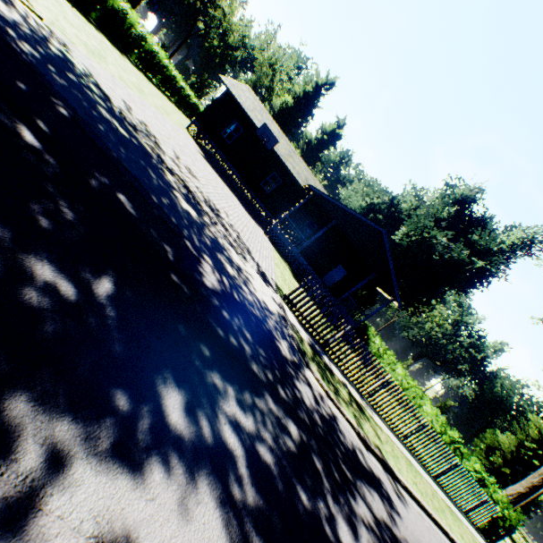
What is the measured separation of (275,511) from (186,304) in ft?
8.23

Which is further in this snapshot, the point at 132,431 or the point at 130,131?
the point at 130,131

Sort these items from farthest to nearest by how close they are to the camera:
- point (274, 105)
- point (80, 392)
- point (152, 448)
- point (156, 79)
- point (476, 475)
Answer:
point (274, 105) → point (156, 79) → point (476, 475) → point (152, 448) → point (80, 392)

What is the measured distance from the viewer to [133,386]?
91.9 inches

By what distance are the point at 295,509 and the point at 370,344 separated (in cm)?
2547

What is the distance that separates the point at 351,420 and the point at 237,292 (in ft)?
13.3

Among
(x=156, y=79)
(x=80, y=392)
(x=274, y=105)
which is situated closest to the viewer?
(x=80, y=392)

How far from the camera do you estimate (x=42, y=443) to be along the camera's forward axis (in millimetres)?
1589

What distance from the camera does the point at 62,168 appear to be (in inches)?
142

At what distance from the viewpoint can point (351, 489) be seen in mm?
4464

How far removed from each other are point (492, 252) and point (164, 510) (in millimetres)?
39201

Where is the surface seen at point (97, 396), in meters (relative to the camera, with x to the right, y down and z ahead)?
(-1.22, 0.88, 2.03)

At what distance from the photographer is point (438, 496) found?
31.5 feet

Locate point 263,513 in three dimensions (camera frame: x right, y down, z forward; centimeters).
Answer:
(-7, 219, 261)

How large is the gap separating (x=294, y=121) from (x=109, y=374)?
59.6 meters

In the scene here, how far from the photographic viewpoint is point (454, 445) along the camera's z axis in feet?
49.5

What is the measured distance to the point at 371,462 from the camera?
6.35 meters

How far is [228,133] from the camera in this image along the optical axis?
32298 mm

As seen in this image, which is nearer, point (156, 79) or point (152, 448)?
point (152, 448)

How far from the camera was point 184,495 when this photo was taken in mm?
2083

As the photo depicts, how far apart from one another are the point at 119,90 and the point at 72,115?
22.1ft

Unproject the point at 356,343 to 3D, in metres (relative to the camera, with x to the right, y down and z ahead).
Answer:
(2.99, 2.51, 10.04)

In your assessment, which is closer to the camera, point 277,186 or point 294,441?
point 294,441
